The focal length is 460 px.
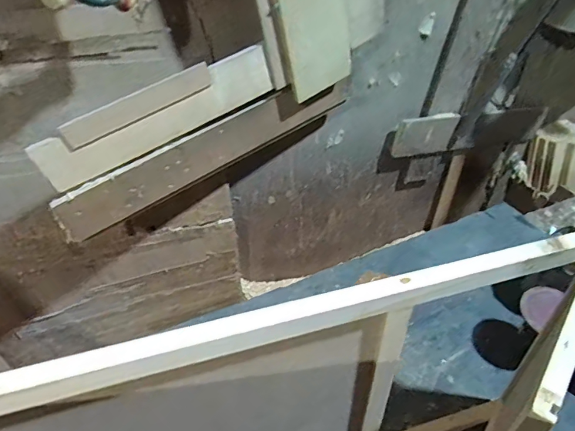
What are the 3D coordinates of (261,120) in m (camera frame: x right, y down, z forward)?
(-0.046, -0.170, 0.821)

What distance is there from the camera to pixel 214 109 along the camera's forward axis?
2.454ft

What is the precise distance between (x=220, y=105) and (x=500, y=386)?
674 millimetres

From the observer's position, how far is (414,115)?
3.553 feet

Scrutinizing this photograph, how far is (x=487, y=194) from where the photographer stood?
4.782 ft

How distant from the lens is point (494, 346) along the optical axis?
0.83 meters

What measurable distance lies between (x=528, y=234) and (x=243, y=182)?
66.7 cm

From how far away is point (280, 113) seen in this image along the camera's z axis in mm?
826

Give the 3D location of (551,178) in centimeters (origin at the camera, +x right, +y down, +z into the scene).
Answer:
(82.7, -11.5, 137.9)

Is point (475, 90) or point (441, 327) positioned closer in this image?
point (441, 327)

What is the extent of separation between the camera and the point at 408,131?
110.3cm

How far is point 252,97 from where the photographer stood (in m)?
0.77

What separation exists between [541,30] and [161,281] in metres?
1.10

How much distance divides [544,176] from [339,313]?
1258 mm

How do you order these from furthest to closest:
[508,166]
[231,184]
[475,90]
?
[508,166] > [475,90] > [231,184]

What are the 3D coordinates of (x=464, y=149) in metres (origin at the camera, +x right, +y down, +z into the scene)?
(0.492, -0.183, 1.233)

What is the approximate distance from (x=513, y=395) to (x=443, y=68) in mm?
722

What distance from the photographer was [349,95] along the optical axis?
931mm

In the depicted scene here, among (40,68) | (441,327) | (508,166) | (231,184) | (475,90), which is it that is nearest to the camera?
(40,68)

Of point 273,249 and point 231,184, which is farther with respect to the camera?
point 273,249

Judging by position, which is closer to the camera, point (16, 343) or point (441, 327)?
point (441, 327)

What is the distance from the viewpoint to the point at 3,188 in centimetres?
80.6

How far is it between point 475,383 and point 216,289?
2.206ft
